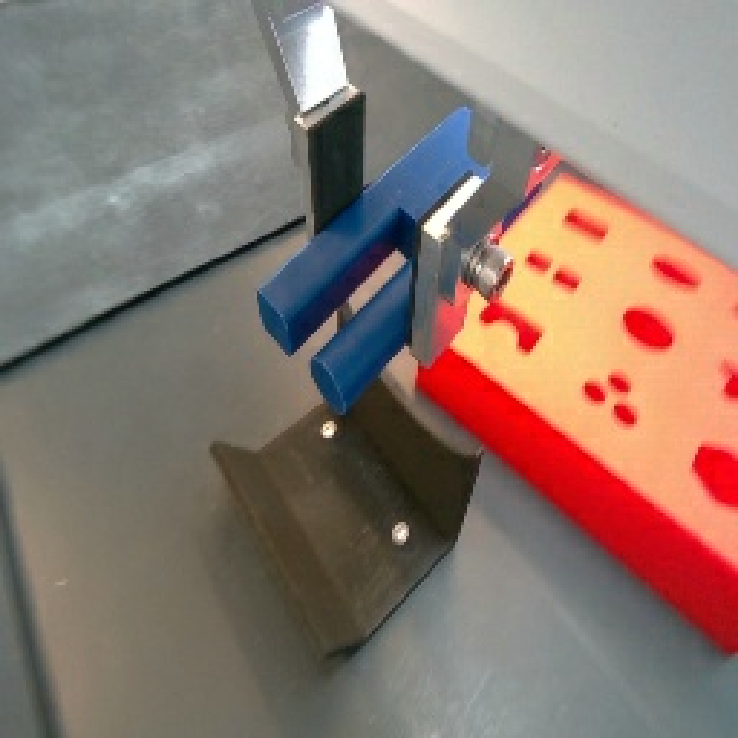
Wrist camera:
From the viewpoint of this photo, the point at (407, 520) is 0.287 m away.
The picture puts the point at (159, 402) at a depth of 0.339 m.
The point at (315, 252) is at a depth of 0.143 m.
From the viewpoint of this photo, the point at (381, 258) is 0.152 m away.
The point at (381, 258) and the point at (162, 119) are 0.350 m apart.
